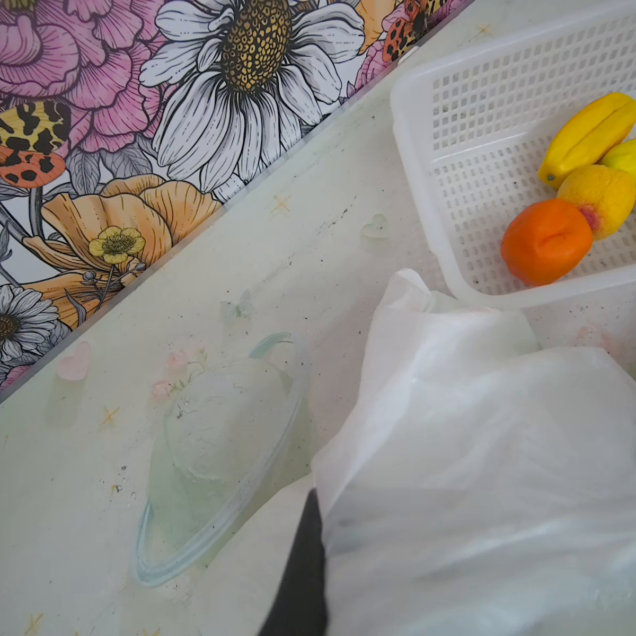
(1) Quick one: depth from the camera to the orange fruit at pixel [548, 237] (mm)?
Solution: 324 mm.
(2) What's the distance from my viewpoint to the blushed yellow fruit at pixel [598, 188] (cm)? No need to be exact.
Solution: 33 cm.
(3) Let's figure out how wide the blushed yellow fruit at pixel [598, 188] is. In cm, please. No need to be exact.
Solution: 6 cm.
